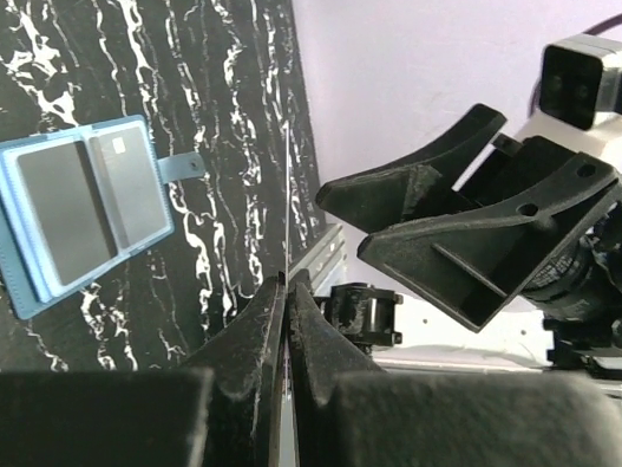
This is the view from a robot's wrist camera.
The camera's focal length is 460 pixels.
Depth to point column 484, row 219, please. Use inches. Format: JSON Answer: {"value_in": 8.6}
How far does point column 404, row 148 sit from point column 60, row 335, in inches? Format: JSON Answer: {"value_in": 24.0}
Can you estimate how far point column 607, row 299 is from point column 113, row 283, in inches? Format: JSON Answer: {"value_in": 13.6}
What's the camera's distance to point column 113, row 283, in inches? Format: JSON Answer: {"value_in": 13.5}
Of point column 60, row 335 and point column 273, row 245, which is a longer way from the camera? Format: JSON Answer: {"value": "point column 273, row 245"}
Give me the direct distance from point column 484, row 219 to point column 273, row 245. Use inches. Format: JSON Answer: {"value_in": 16.2}
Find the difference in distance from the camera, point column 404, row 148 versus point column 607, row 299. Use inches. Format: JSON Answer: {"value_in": 18.3}
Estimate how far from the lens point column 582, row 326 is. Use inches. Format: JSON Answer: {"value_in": 13.2}
